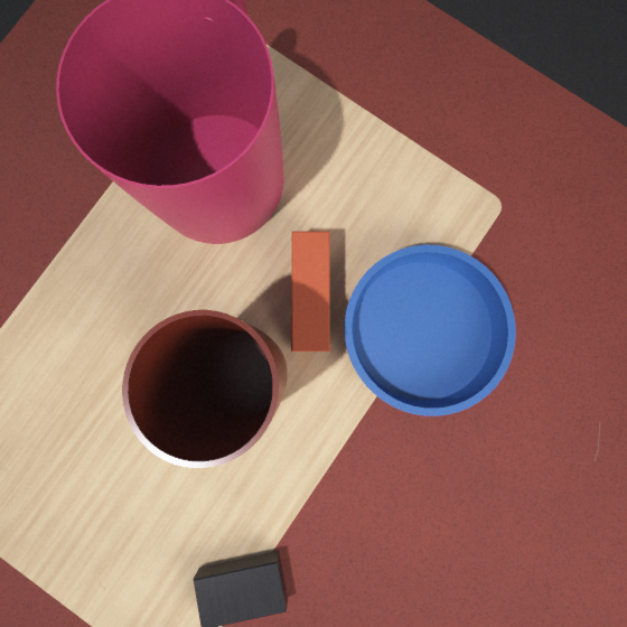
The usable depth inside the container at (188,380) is 109 millimeters.
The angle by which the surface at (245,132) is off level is 0 degrees.
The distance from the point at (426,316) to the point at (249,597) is 206 millimeters.
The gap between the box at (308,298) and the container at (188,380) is 5 millimeters.
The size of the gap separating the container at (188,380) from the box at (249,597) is 86 millimeters.
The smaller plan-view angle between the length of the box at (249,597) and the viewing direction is 75 degrees.
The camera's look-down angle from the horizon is 85 degrees.
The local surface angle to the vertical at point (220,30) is 0 degrees.
